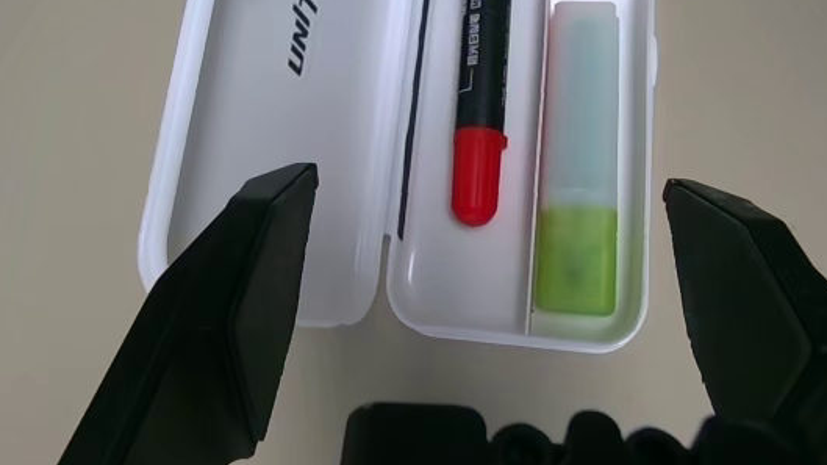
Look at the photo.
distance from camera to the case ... 19.7 cm
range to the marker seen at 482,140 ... 21.5 cm
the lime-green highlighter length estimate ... 11.5 cm
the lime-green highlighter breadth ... 2.5 cm
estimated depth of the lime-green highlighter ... 21.4 cm
